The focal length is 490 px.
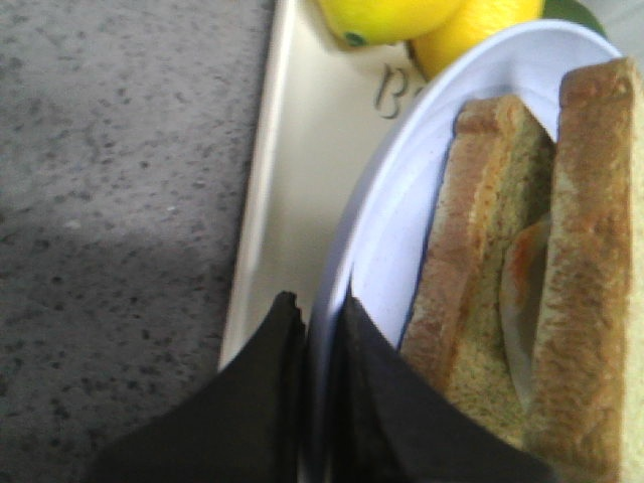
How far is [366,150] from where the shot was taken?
8.77 inches

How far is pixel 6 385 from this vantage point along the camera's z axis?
0.388 ft

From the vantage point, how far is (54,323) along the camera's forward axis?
0.128m

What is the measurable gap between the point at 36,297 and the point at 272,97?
0.103 meters

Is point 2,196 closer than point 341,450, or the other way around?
point 341,450

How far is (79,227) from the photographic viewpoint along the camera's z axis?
135 mm

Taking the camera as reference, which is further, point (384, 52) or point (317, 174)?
point (384, 52)

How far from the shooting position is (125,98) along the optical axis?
15.0 cm

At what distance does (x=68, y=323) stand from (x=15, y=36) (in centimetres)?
7.7

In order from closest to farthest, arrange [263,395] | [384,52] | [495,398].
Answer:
1. [263,395]
2. [495,398]
3. [384,52]

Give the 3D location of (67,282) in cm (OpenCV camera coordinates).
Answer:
(-6.7, 1.7, 13.1)

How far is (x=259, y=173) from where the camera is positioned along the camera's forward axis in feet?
0.574

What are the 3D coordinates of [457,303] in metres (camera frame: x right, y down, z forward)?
(0.040, 0.025, 0.147)

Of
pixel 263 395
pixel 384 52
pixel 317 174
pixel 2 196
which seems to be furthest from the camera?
pixel 384 52

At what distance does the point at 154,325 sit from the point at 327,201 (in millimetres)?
85

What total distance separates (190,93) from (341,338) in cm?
10.4

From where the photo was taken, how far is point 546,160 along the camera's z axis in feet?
0.559

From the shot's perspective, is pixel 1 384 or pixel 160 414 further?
pixel 160 414

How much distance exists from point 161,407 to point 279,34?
0.446ft

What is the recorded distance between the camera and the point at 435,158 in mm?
170

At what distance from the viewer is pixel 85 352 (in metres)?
0.132

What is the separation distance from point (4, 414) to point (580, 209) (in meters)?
0.155

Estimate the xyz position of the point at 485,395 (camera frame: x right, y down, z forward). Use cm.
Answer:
(4.9, 5.4, 15.0)
